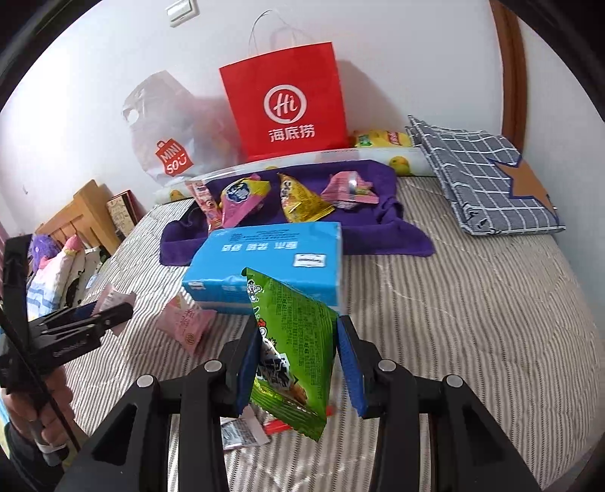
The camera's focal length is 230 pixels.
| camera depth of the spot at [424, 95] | 0.386 metres |
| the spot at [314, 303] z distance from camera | 0.117 metres |
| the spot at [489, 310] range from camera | 0.183 metres |
